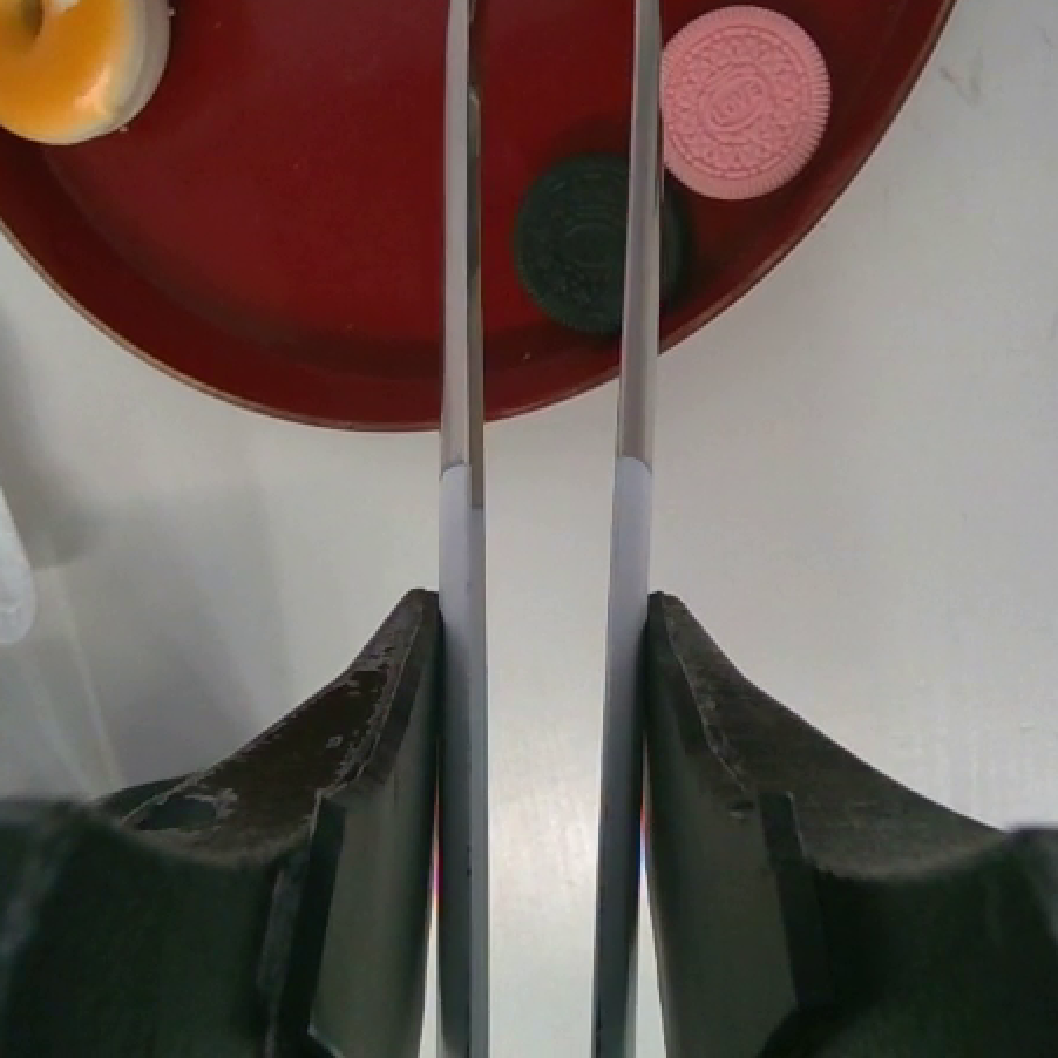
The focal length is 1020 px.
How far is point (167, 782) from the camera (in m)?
0.335
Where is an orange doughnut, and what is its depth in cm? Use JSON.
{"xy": [50, 8], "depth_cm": 26.2}
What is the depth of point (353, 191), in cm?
28.5
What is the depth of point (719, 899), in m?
0.066
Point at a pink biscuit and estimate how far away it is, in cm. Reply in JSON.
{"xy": [740, 59], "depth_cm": 24.2}
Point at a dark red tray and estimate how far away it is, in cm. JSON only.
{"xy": [231, 226], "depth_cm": 29.8}
